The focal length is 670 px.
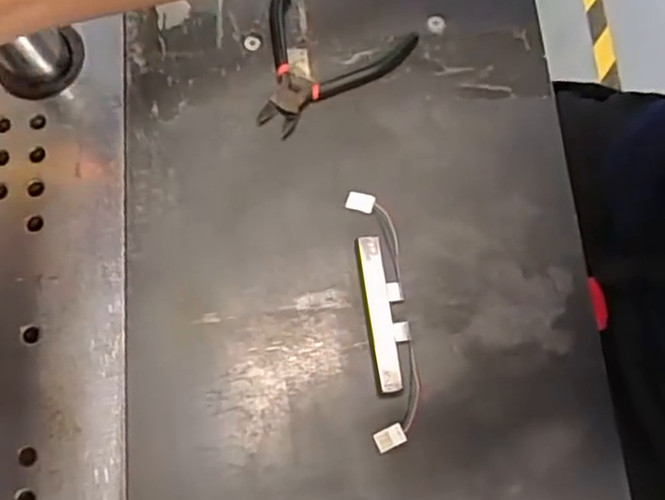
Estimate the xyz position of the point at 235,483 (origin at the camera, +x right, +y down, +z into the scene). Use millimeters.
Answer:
(-58, 139, 401)

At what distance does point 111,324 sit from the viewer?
1.395 feet

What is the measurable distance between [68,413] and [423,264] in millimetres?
240

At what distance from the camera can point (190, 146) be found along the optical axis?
1.497ft

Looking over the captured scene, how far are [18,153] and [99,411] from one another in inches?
7.46

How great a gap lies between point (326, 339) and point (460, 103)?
188 mm

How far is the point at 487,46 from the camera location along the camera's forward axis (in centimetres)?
47.7

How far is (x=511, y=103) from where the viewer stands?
1.524 feet

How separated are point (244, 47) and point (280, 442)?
27.3 cm

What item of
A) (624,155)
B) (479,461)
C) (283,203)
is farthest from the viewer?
(624,155)

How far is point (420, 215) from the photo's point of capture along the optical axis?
441 mm

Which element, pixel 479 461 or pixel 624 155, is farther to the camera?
pixel 624 155

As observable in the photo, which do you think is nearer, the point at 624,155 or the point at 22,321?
the point at 22,321

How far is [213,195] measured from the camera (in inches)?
17.58

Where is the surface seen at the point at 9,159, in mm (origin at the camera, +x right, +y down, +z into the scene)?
(-223, -63, 463)

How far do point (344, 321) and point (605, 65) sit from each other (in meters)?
1.224

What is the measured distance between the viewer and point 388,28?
48.0 cm

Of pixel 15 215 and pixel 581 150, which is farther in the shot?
pixel 581 150

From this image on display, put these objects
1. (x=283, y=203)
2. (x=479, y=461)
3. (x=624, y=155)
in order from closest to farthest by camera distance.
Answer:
(x=479, y=461) → (x=283, y=203) → (x=624, y=155)

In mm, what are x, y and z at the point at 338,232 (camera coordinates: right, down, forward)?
(4, -12, 438)

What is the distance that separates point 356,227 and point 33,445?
24.1 cm

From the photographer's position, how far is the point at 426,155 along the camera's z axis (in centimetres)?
45.3

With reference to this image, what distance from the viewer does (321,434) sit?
407 millimetres
